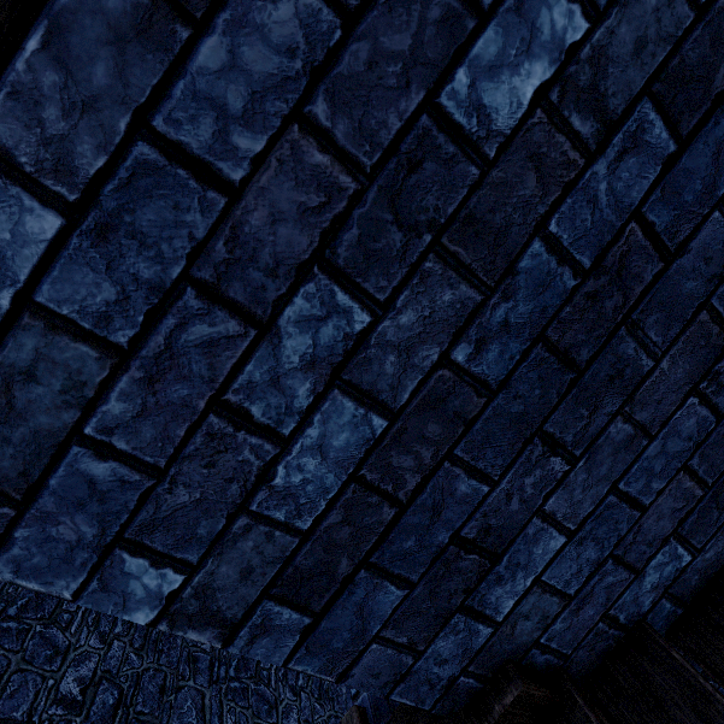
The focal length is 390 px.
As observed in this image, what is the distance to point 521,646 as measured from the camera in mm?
1297

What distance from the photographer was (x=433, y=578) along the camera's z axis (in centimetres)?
111

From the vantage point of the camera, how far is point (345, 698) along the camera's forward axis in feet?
25.6

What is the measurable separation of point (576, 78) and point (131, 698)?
26.3 ft

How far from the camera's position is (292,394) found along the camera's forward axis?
2.80 ft

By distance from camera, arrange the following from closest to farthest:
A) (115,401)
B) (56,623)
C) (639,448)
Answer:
(115,401), (639,448), (56,623)

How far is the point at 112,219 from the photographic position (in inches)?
26.7

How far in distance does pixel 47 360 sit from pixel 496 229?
0.95 m

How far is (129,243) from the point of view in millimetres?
695

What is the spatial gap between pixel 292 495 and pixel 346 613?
1.36 ft

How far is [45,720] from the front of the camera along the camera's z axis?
15.5 feet

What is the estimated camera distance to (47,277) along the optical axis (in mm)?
677

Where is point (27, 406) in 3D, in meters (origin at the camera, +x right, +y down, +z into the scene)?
(-0.64, 0.08, 0.73)

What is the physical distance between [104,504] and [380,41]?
3.53ft

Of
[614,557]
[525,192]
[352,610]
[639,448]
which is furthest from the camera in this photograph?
[614,557]

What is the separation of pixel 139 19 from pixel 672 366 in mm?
1469

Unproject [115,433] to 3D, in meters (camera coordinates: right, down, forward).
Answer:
(-0.50, 0.14, 0.78)

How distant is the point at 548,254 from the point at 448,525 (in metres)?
0.75

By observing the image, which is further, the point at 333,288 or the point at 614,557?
the point at 614,557

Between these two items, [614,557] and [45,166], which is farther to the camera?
[614,557]

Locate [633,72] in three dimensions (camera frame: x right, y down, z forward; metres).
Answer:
(0.60, -0.64, 0.85)

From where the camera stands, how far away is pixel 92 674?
17.8 feet

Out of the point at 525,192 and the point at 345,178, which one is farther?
the point at 525,192
